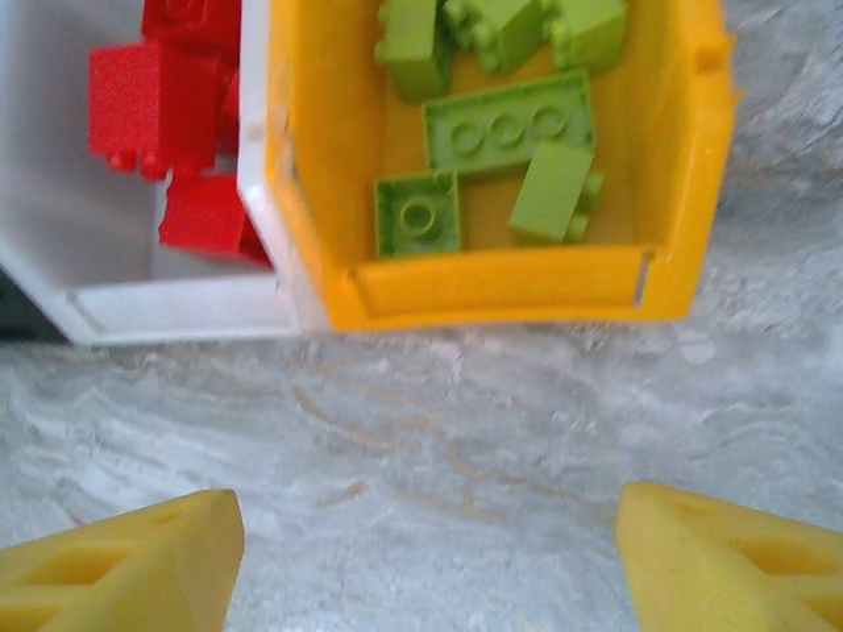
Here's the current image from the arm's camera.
Should the gripper head left in the camera's view if it wants to get sideways closer to the red lego at pixel (206, 217)? yes
Which edge of the photo, left or right, is the red lego at pixel (206, 217) farther from? right
